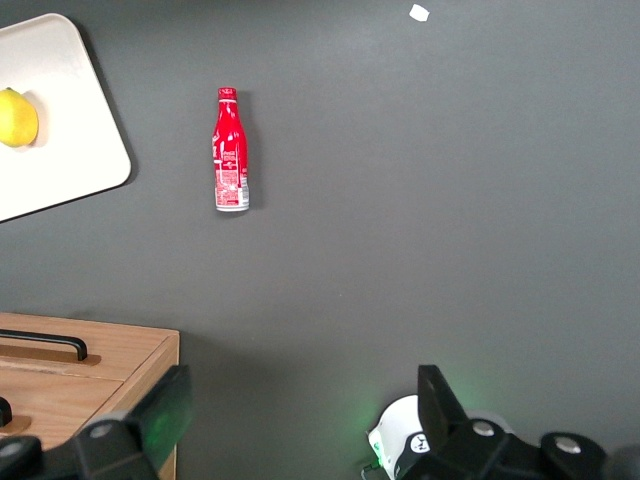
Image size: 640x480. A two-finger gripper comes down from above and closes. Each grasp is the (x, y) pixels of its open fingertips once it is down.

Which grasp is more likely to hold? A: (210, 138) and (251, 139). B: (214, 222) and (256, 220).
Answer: A

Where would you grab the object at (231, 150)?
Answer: [[210, 150], [254, 150]]

